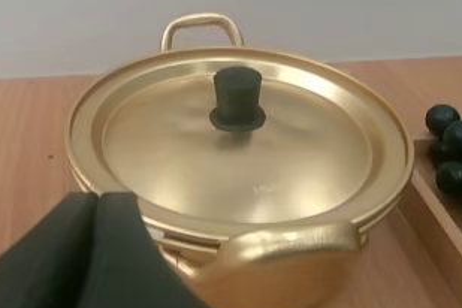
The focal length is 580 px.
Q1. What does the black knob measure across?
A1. 2.1 cm.

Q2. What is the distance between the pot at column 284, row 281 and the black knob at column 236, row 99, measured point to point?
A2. 8.4 cm.

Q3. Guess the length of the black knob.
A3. 3.2 cm.

